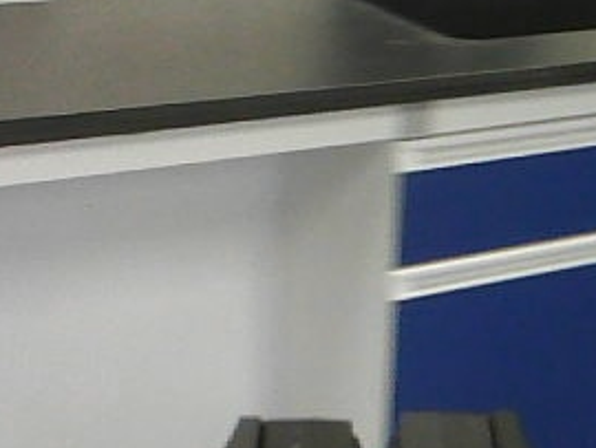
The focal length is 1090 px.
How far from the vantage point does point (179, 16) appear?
52.82 inches

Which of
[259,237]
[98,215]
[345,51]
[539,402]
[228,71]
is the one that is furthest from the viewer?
[259,237]

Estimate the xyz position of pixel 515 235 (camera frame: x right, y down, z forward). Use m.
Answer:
(0.240, 0.012, 1.197)

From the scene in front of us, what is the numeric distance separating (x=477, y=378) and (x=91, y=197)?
51.8 centimetres

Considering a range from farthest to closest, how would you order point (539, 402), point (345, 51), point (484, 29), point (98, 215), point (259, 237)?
point (484, 29), point (259, 237), point (98, 215), point (539, 402), point (345, 51)

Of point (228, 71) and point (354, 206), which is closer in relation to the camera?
point (228, 71)

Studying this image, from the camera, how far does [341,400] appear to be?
1.33 meters

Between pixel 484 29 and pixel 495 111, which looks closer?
pixel 495 111

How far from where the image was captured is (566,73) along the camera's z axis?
3.666 feet

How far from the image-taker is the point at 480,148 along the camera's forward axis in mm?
1138

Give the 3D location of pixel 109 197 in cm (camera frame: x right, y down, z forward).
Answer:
(-23.2, -3.3, 137.5)

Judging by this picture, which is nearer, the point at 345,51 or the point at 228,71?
the point at 228,71

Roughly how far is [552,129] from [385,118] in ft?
0.68

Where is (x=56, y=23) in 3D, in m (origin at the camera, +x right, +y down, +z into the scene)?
(-0.278, -0.233, 1.296)

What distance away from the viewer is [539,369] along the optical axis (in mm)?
1274

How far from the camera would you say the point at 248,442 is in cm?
11.1

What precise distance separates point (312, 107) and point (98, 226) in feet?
1.49

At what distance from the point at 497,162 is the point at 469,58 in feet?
0.37

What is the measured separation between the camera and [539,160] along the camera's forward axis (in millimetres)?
1172

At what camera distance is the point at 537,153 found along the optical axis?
116.7 centimetres

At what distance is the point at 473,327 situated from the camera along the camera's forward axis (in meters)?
1.22

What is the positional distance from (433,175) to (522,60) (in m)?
0.15

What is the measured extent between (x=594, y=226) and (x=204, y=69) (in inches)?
18.85
